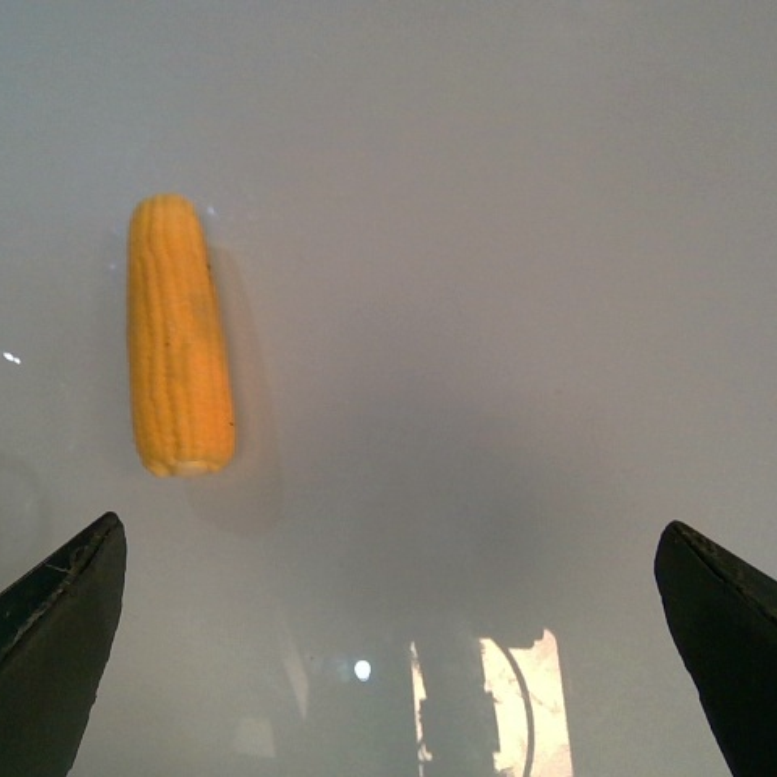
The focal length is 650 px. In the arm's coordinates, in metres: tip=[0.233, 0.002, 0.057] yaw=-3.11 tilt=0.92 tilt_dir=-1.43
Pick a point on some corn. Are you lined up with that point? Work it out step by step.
Corn: pixel (178, 335)
Spot straight below the gripper: (417, 621)
Gap right in the image ≈ -0.112 m
Gap up in the image ≈ 0.131 m
Image right, in the arm's axes = (cos(yaw), sin(yaw)) = (cos(-3.11), sin(-3.11)) = (-1.000, -0.032)
Image up, in the arm's axes = (-sin(yaw), cos(yaw)) = (0.032, -1.000)
Move = gap right × image right + gap up × image up = -0.112 × (-1.000, -0.032) + 0.131 × (0.032, -1.000) = (0.116, -0.127) m
New position = tip + move = (0.233, 0.002) + (0.116, -0.127) = (0.349, -0.125) m
Distance to move = √(0.116² + (-0.127)²) = 0.172 m
Lined up (within 0.02 m)? 0.172 ≥ 0.02, so no
